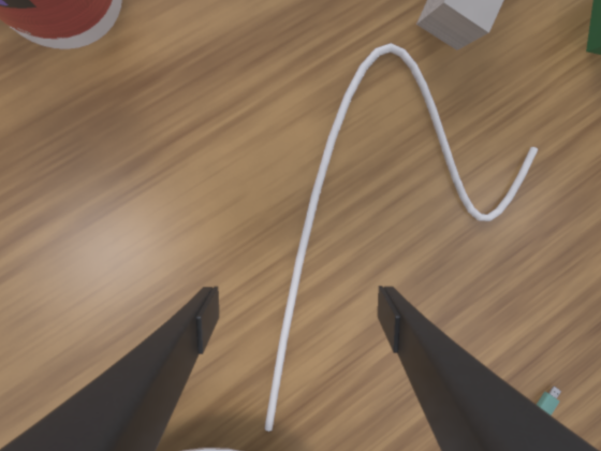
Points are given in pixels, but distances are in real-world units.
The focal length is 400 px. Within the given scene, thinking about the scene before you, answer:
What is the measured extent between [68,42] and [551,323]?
14.31 inches

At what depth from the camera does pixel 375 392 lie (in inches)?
10.71

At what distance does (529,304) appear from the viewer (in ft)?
0.96

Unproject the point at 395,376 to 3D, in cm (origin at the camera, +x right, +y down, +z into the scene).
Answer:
(6.6, 10.4, 27.4)

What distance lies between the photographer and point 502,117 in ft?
0.89

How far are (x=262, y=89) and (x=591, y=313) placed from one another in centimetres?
29.7

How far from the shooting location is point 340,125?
24.4cm

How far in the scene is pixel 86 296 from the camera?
0.23 meters

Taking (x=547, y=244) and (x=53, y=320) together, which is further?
(x=547, y=244)

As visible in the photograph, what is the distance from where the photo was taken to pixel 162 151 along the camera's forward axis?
228 mm

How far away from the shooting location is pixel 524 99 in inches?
10.77

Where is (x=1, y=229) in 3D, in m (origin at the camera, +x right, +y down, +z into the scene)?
(-0.160, 0.002, 0.215)

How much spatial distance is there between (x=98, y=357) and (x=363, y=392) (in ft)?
0.55

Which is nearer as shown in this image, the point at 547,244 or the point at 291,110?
the point at 291,110

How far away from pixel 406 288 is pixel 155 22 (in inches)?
8.80

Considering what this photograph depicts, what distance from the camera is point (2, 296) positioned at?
219 millimetres

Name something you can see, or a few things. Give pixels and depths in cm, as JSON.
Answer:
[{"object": "plug", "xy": [550, 399], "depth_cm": 29.7}]
